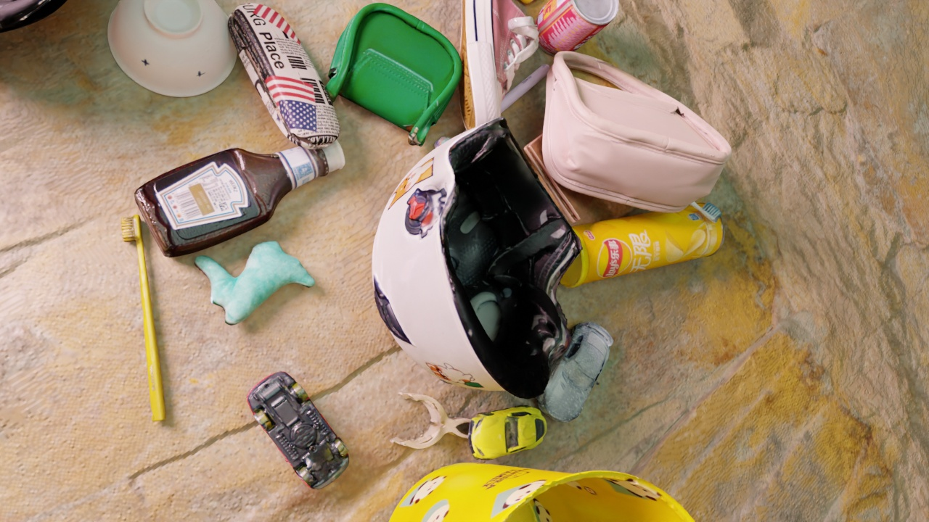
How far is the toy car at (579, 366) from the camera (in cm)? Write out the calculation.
Opposite edges: (600, 325), (552, 418)
Physical span parallel to the image plane: about 11.9 cm
Span in pixels = sqrt((600 - 552)^2 + (418 - 325)^2) = 105 px
Focal length: about 670 px
Distance from the camera = focal length * physical span / span in pixels = 670 * 11.9 / 105 = 75.9 cm
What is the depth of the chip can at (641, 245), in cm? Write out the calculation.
Opposite edges: (563, 274), (723, 237)
Physical span parallel to the image plane: about 19.6 cm
Span in pixels = sqrt((723 - 563)^2 + (274 - 237)^2) = 164 px
Distance from the camera = focal length * physical span / span in pixels = 670 * 19.6 / 164 = 80.1 cm
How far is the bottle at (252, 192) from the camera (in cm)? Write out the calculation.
Opposite edges: (147, 225), (341, 148)
Physical span parallel to the image plane: about 20.2 cm
Span in pixels = sqrt((341 - 147)^2 + (225 - 148)^2) = 209 px
Distance from the camera = focal length * physical span / span in pixels = 670 * 20.2 / 209 = 64.8 cm
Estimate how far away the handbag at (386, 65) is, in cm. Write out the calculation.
Opposite edges: (339, 37), (448, 101)
Physical span parallel to the image plane: about 13.4 cm
Span in pixels = sqrt((448 - 339)^2 + (101 - 37)^2) = 126 px
Distance from the camera = focal length * physical span / span in pixels = 670 * 13.4 / 126 = 71.3 cm
